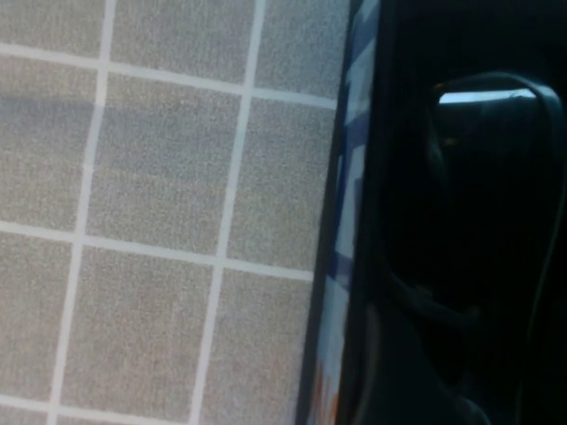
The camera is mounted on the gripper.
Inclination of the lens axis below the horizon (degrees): 86°
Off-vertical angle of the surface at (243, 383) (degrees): 90°
